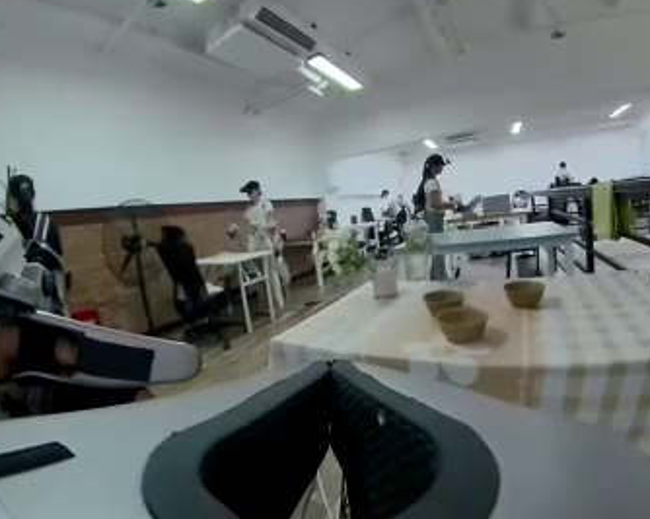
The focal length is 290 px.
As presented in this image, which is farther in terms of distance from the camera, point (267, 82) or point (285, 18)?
point (267, 82)

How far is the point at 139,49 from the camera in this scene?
7.732 ft

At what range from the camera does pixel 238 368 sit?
215.3cm

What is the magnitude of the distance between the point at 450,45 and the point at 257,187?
3444 millimetres

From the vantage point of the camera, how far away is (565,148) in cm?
385.6

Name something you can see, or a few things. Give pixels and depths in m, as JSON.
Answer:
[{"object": "bowls", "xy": [466, 323], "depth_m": 0.625}]

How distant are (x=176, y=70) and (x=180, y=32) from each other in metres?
0.577

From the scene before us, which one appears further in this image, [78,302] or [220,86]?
[220,86]

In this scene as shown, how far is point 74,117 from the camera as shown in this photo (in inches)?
80.83

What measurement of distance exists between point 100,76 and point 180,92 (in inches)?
37.37

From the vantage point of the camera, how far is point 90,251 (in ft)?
7.703

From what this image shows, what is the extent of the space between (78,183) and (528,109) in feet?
18.430

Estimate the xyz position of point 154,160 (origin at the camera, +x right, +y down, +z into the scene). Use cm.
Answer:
(-184.2, -102.7, 277.9)

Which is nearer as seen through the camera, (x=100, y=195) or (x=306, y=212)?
(x=100, y=195)

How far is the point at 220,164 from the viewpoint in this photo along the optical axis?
3479 mm

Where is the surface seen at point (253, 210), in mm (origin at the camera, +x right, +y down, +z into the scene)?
(-804, -541, 3225)

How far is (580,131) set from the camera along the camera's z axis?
3634 millimetres

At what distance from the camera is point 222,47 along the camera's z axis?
7.450 ft
